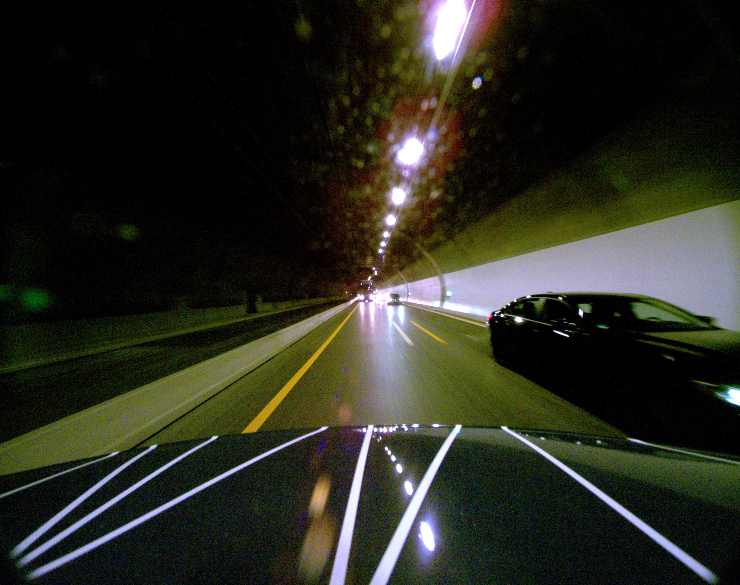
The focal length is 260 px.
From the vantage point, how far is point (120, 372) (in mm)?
6114

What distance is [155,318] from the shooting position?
11973 millimetres

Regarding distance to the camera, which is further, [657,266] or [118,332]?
[118,332]

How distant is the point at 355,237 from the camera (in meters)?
30.0

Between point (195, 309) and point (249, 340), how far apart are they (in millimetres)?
7432

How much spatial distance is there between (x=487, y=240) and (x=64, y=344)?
664 inches

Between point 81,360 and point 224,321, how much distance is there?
8927mm

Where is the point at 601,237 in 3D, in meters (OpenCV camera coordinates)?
(6.44, -1.62, 7.29)

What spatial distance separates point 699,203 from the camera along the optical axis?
5.06m

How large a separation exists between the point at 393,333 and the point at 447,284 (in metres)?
13.7

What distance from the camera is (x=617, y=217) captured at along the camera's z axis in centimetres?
662

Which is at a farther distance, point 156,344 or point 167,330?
point 167,330

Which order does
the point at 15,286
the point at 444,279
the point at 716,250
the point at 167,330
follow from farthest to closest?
the point at 444,279 → the point at 167,330 → the point at 15,286 → the point at 716,250

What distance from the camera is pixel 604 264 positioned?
743 centimetres

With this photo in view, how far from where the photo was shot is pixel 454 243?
16.8m

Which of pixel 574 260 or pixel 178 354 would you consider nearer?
pixel 178 354

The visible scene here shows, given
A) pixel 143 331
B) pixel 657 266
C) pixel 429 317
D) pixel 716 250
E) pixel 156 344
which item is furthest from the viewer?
pixel 429 317

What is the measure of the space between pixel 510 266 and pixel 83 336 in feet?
55.6

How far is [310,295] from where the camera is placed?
148 feet

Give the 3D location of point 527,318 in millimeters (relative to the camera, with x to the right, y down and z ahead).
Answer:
(3655, 530, 6093)

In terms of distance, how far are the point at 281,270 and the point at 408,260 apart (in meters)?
14.6

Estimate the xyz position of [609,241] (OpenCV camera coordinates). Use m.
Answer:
(6.50, -1.47, 7.09)

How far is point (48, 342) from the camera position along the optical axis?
7903 mm
